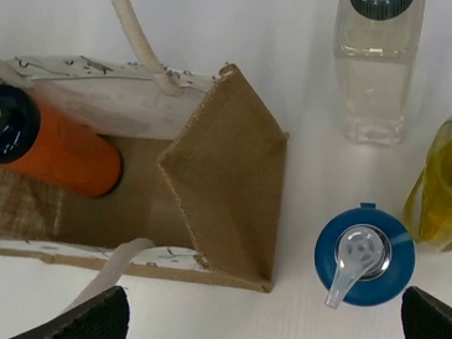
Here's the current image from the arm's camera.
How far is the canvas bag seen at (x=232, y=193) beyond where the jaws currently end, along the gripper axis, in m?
0.172 meters
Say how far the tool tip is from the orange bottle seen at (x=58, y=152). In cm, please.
27.9 centimeters
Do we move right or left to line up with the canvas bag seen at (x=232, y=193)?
left
